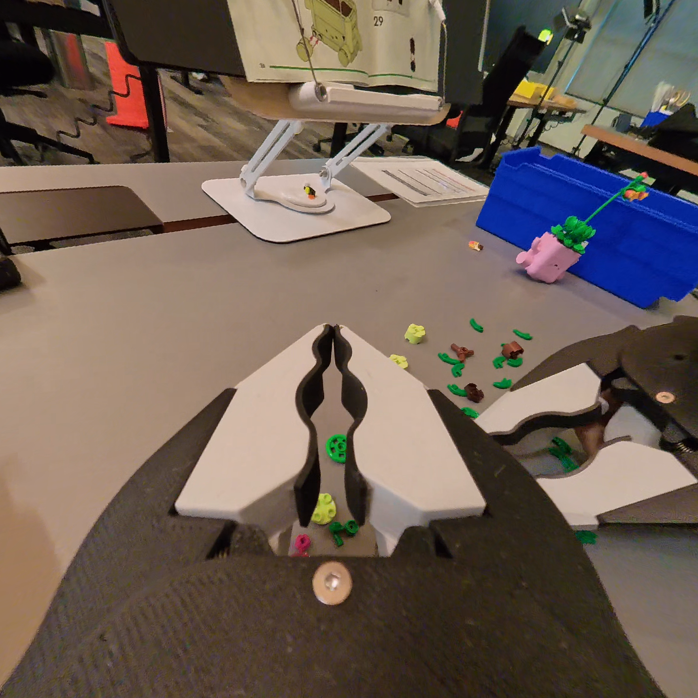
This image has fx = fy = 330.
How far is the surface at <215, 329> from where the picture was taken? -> The depth is 25.1 cm.
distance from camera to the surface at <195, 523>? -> Maybe 6.0 cm.
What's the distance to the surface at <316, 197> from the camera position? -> 45.1 cm.
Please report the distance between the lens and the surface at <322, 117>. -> About 30.0 cm from the camera.
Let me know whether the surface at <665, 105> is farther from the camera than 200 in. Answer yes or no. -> no
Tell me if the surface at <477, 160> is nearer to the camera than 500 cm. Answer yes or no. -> yes
